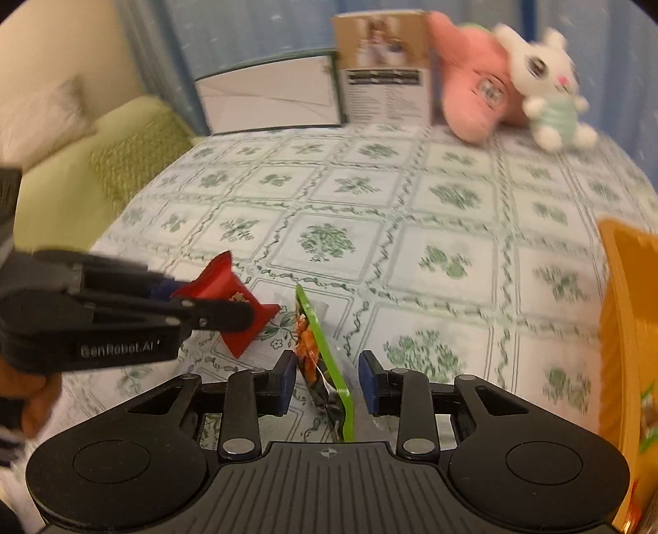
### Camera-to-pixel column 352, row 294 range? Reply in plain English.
As far as I can tell, pixel column 352, row 294 is 21.6cm from the camera.

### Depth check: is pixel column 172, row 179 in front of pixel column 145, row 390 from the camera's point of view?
No.

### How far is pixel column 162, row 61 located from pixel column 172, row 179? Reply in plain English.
The segment joining pixel column 162, row 61 and pixel column 172, row 179 has a length of 104.0cm.

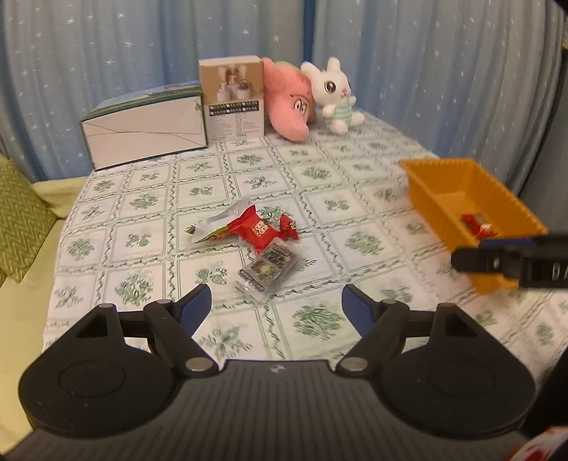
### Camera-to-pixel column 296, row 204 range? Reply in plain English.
As far as I can tell, pixel column 296, row 204 is 40.1cm from the camera.

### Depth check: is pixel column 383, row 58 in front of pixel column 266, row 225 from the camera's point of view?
No.

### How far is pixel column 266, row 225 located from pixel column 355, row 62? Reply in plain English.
The segment joining pixel column 266, row 225 and pixel column 355, row 62 has a length of 66.4cm.

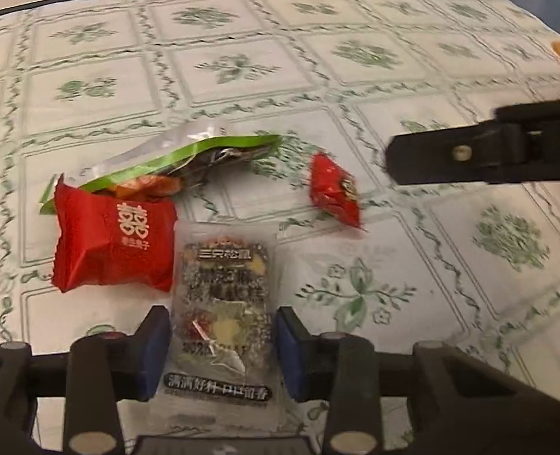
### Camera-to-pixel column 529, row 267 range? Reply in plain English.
As far as I can tell, pixel column 529, row 267 is 21.1cm from the camera.

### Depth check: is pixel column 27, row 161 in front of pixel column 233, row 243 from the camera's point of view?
No.

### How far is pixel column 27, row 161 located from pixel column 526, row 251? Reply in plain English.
The segment joining pixel column 27, row 161 and pixel column 526, row 251 has a length of 27.3cm.

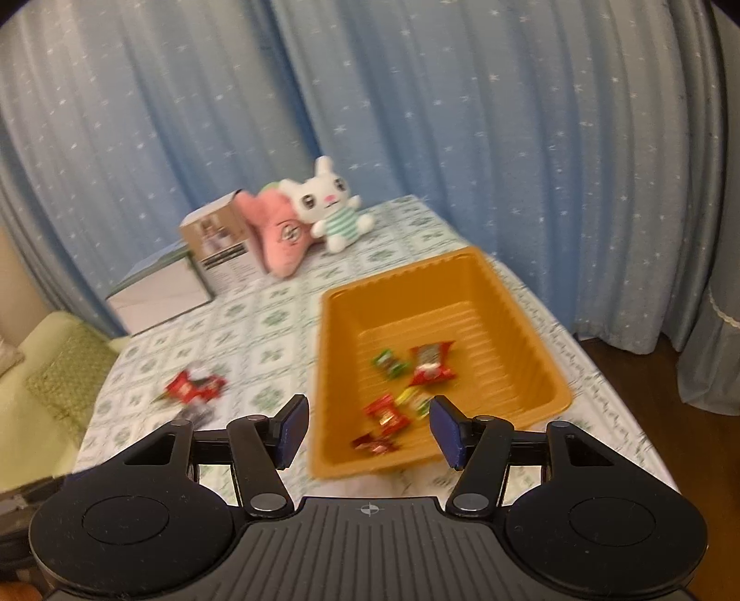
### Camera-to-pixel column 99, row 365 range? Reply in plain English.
As far as I can tell, pixel column 99, row 365 is 108.5cm from the camera.

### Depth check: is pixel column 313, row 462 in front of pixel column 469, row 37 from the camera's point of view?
Yes.

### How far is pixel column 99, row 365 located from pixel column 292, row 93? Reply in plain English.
The segment joining pixel column 99, row 365 and pixel column 292, row 93 has a length of 122.9cm.

